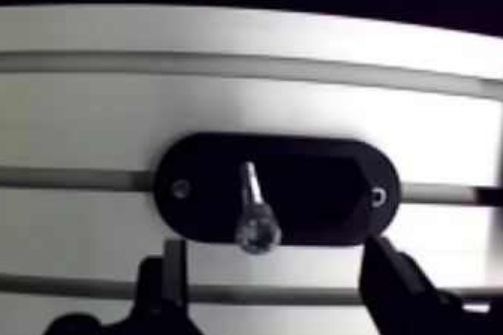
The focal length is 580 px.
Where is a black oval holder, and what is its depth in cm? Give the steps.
Location: (330, 193)
Edge pixels: (151, 189), (401, 199)
Apparent span = sqrt((401 - 151)^2 + (199 - 189)^2) = 250 px
Actual span ≈ 10.5 cm
Depth = focal length * actual span / apparent span = 580 * 10.5 / 250 = 24.4 cm
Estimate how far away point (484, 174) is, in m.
0.24
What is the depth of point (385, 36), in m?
0.22
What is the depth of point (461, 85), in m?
0.23
